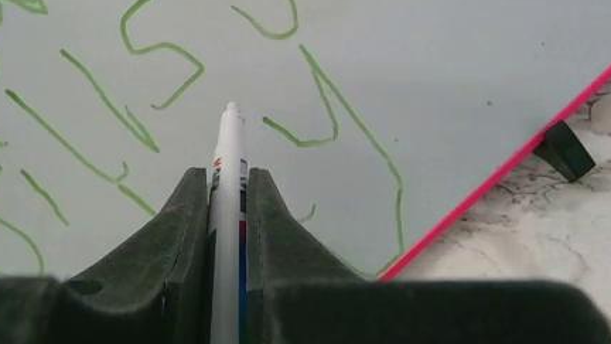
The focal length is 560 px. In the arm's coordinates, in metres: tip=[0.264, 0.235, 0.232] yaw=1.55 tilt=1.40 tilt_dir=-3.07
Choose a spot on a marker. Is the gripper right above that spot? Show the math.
Marker: pixel (228, 139)
Going straight down, the gripper lands at: (232, 184)
Offset right in the image ≈ -0.005 m
Offset up in the image ≈ 0.017 m
Image right, in the arm's axes = (cos(yaw), sin(yaw)) = (cos(1.55), sin(1.55)) = (0.021, 1.000)
Image up, in the arm's axes = (-sin(yaw), cos(yaw)) = (-1.000, 0.021)
Move = offset right × image right + offset up × image up = -0.005 × (0.021, 1.000) + 0.017 × (-1.000, 0.021) = (-0.017, -0.005) m
New position = tip + move = (0.264, 0.235) + (-0.017, -0.005) = (0.247, 0.230) m
Length of the move = √((-0.017)² + (-0.005)²) = 0.018 m
Lined up (within 0.02 m)? 0.018 < 0.02, so yes
